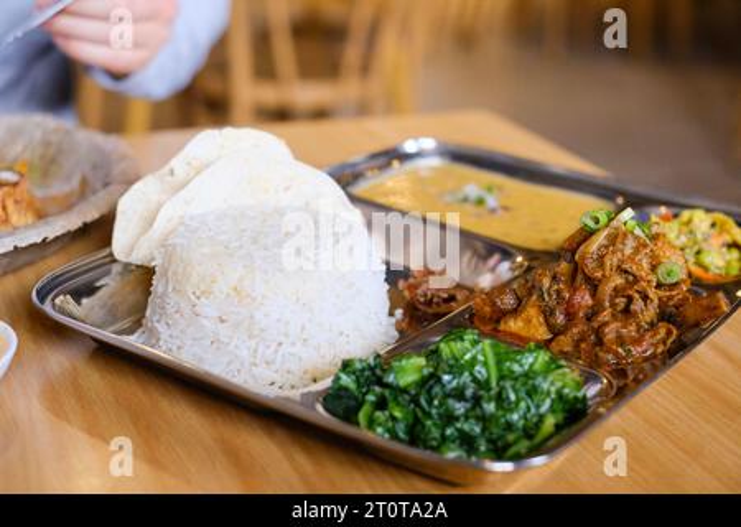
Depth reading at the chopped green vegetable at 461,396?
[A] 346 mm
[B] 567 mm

[B]

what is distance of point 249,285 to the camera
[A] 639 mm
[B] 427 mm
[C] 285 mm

[A]

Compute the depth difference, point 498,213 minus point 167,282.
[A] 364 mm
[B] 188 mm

[B]

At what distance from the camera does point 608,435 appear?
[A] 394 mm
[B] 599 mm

[B]

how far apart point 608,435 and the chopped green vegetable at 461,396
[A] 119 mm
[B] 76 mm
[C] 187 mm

[B]

